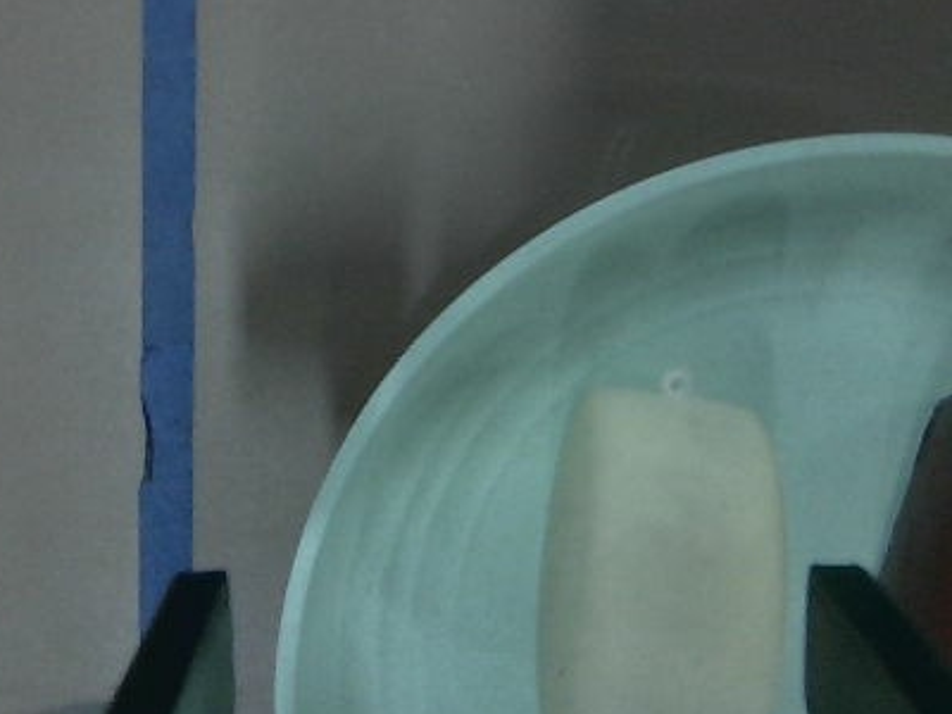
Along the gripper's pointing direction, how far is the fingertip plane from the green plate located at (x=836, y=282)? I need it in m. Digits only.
0.043
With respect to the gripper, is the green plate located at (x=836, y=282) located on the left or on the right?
right
